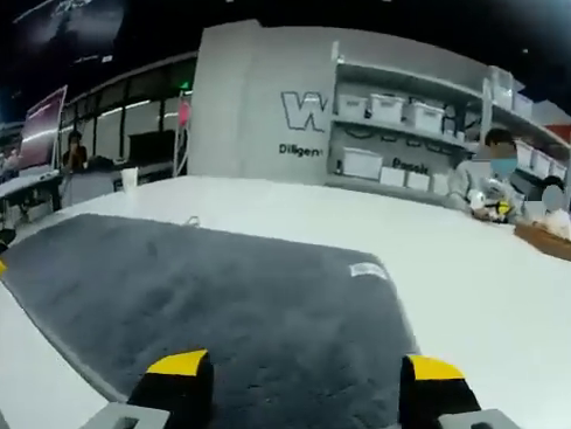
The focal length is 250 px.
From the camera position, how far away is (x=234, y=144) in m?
2.118

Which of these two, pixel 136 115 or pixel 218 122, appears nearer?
pixel 218 122

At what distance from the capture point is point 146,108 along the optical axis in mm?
2743

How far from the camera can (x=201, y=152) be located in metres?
2.173

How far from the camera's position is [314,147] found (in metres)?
1.991

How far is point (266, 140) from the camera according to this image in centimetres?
206.7

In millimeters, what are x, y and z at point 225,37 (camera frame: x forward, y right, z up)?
(2037, -633, 1853)

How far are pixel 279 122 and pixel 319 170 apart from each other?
21.15 inches

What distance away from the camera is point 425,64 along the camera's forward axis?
1.519 meters

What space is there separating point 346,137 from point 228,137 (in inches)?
40.86

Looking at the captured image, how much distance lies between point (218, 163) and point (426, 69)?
1.980 meters

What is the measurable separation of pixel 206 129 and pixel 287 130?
0.768m

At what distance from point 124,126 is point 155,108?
789 mm

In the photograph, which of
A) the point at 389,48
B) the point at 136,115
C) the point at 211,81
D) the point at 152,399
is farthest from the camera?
the point at 136,115

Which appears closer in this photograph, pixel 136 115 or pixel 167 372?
pixel 167 372

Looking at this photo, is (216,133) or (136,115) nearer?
(216,133)

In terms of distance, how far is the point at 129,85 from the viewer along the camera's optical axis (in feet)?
9.296

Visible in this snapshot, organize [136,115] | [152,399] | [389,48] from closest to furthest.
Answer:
[152,399]
[389,48]
[136,115]

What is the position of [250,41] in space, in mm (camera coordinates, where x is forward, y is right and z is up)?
(1949, -356, 1687)

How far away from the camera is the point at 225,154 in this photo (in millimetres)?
2144

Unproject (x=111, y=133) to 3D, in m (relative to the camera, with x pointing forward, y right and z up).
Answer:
(3.055, -2.743, 1.362)

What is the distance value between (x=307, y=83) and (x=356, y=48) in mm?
530

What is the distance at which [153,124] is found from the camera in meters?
2.676
